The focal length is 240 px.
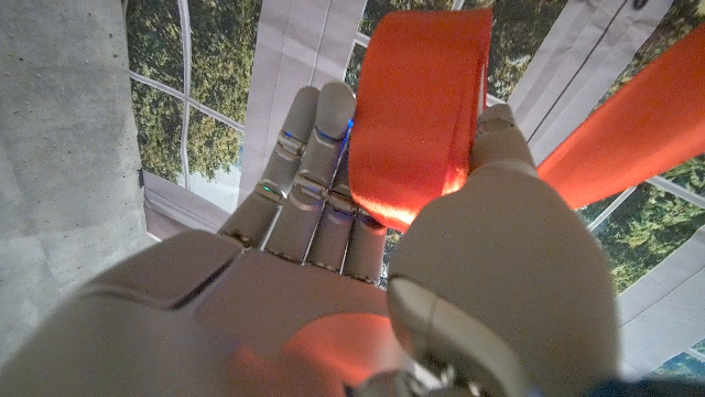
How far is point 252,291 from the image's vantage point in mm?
66

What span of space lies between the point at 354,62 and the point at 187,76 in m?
0.314

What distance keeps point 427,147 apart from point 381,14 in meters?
0.336

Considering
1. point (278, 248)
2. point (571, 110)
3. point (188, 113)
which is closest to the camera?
point (278, 248)

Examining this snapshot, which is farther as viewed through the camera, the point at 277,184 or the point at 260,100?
the point at 260,100

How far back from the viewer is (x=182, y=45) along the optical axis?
0.424 metres

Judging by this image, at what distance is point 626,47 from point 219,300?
1.566 feet

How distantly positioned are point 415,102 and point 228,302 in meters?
0.086

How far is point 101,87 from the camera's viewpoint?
0.511 metres

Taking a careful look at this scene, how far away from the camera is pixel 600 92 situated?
0.320 m

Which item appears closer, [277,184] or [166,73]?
[277,184]

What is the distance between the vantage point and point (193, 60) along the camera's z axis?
432 millimetres

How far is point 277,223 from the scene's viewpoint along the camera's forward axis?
0.325 feet

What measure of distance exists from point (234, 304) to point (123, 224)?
881 mm

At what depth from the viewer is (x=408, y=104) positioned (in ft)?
0.308

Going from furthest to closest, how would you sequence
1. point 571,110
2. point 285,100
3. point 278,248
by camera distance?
point 285,100 → point 571,110 → point 278,248

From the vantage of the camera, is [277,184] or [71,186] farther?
[71,186]

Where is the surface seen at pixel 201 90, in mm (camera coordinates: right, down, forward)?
(-288, -198, 453)

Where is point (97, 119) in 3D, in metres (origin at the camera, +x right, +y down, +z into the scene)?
(-0.556, -0.173, 0.526)

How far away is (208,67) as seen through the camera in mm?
431

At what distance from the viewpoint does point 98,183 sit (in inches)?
22.81

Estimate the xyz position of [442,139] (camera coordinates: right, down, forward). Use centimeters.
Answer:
(3.2, -2.3, 9.1)

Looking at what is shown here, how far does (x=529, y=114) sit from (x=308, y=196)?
0.375m
